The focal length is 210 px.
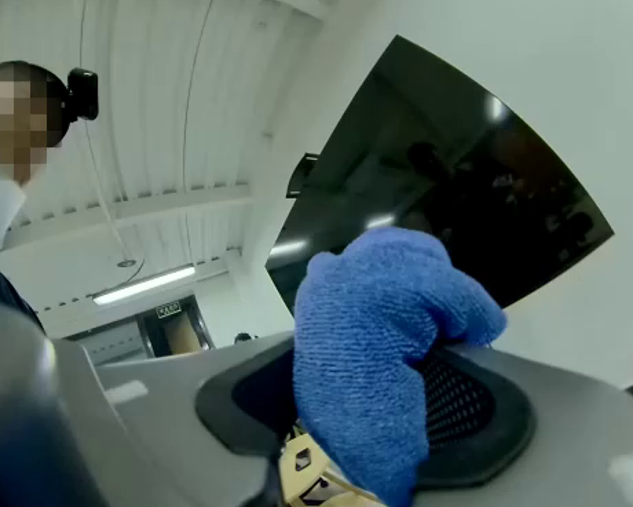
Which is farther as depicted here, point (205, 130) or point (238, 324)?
point (238, 324)

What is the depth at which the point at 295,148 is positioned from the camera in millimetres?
1542

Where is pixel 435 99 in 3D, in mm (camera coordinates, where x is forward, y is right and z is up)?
(350, 256, 353)

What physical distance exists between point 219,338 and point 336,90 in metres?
3.245

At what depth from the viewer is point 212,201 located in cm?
198.2

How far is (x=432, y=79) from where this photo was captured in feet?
1.101

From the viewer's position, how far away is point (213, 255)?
3.189 metres

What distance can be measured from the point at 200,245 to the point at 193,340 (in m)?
1.509

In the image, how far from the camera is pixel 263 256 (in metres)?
2.575

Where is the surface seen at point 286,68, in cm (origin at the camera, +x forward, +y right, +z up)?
(129.9, -30.6, 141.0)

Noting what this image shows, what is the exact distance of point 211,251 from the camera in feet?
10.059

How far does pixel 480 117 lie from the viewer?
0.951 ft

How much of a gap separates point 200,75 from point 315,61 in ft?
2.610

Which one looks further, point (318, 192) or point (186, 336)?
point (186, 336)

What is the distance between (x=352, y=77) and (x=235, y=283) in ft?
9.935

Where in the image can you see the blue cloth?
(370,356)

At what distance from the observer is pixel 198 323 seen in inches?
125.84

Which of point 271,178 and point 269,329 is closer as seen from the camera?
point 271,178
